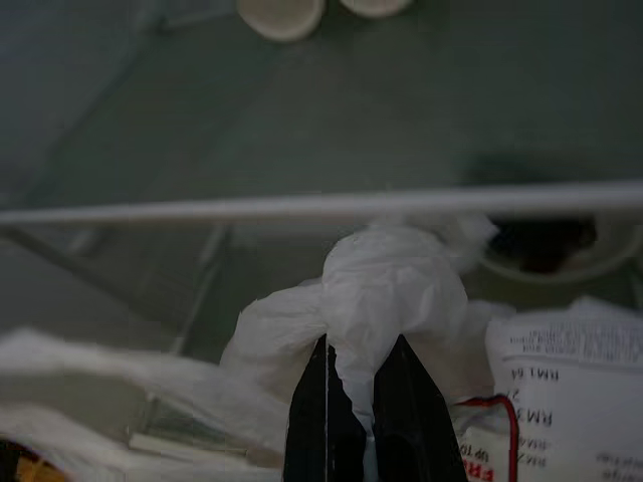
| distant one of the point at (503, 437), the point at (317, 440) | point at (503, 437) |
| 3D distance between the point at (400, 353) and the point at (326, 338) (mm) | 16 |
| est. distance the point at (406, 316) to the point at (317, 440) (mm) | 34 |
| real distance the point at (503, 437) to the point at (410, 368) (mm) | 51 |
